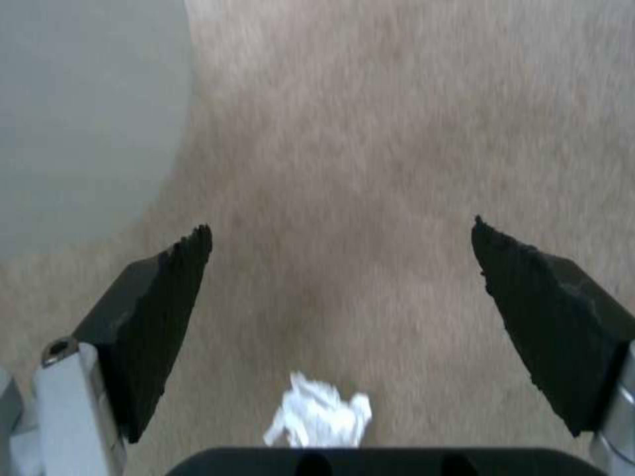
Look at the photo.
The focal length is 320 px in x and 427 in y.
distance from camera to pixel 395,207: 358 mm
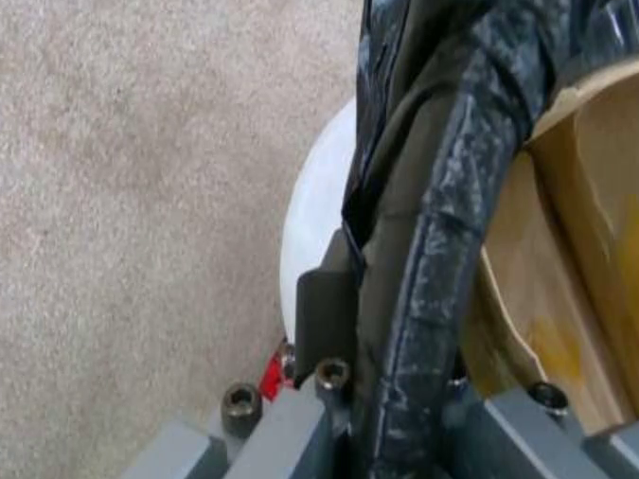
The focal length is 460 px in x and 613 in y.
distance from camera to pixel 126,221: 417 mm
